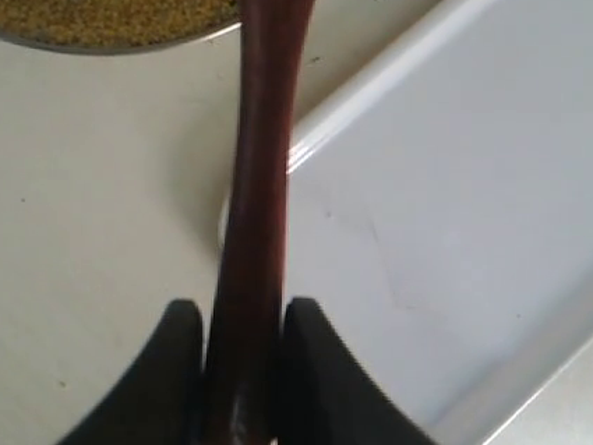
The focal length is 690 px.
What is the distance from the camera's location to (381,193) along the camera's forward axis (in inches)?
11.56

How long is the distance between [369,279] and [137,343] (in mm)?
103

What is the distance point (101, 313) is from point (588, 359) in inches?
10.43

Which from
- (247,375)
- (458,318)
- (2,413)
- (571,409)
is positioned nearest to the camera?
(247,375)

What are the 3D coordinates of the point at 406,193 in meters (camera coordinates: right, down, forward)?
(0.047, -0.013, 0.299)

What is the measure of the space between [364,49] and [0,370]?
182mm

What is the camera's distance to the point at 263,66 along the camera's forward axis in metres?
0.10

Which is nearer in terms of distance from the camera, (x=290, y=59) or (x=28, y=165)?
(x=290, y=59)

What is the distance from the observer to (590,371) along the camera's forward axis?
1.284 feet

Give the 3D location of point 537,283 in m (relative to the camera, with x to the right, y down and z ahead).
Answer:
(0.118, 0.029, 0.352)

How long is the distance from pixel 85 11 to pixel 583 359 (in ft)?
1.06

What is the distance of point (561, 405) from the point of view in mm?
389

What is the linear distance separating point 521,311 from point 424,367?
5.8cm

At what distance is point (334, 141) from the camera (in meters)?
0.28

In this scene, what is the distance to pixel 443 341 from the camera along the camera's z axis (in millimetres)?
336

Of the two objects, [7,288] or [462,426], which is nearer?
[7,288]

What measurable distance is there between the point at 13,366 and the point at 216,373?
0.17 m

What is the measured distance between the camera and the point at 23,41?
16.0cm

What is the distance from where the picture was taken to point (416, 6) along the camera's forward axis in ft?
0.90

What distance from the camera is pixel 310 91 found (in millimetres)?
264

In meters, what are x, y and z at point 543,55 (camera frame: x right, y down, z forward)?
(0.108, -0.074, 0.308)

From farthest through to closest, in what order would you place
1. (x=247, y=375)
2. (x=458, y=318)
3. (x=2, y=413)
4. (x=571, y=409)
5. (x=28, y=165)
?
(x=571, y=409) > (x=458, y=318) > (x=2, y=413) > (x=28, y=165) > (x=247, y=375)

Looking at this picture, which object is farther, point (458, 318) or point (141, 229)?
point (458, 318)
